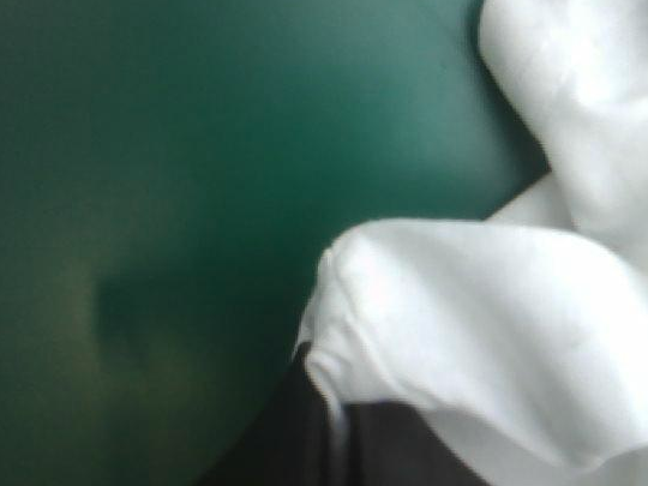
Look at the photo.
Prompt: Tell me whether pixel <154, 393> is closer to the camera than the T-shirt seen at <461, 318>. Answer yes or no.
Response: no

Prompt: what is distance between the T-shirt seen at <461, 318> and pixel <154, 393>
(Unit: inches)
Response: approx. 2.7 inches

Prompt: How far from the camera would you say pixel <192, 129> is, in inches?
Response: approx. 4.6 inches

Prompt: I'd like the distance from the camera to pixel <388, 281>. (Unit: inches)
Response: approx. 4.2 inches

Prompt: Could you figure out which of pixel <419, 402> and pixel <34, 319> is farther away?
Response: pixel <34, 319>

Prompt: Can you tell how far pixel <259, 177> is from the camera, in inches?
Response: approx. 4.7 inches

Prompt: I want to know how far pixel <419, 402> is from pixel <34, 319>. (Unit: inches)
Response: approx. 3.2 inches

